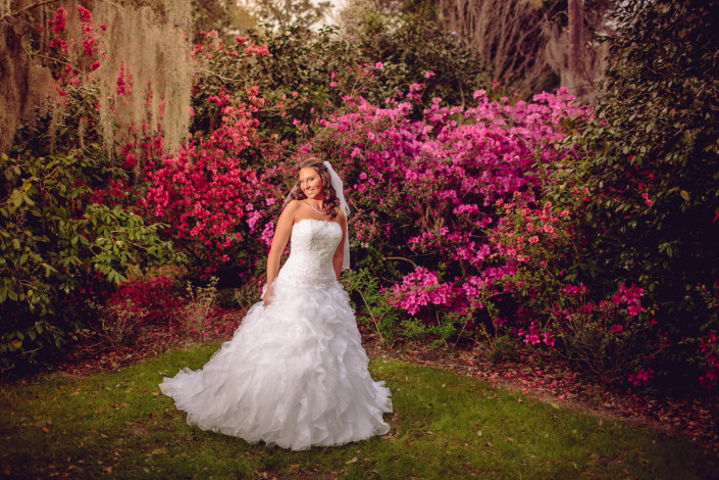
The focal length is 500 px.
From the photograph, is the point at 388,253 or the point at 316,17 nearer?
the point at 388,253

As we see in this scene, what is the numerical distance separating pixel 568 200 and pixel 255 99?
4268mm

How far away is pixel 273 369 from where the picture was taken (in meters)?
3.37

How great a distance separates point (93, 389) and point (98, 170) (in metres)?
2.30

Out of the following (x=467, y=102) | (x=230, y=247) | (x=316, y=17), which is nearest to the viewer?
(x=230, y=247)

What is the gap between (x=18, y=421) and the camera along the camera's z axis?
3.53 m

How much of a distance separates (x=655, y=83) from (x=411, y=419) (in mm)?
3305

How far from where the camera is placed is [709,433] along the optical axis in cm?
387

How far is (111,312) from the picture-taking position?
5227mm

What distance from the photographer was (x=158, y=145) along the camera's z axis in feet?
20.7

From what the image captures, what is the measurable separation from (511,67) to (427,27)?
169 inches

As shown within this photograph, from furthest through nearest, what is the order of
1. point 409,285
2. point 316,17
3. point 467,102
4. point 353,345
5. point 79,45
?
point 316,17, point 467,102, point 409,285, point 79,45, point 353,345

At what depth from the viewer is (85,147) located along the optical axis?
4.81 meters

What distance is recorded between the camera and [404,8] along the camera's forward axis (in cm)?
1316

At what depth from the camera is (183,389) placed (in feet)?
13.5

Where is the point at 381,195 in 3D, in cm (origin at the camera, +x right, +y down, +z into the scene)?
(28, -56, 632)

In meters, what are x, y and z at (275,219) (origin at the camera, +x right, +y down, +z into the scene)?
(-1.10, -0.28, 6.57)

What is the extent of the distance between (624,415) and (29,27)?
6185 millimetres

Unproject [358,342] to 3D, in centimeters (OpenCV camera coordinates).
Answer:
(-1, 78, 378)

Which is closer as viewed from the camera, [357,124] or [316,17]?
[357,124]

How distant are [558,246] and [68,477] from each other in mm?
4468

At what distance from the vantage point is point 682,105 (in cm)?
371

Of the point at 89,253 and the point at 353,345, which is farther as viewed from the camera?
the point at 89,253
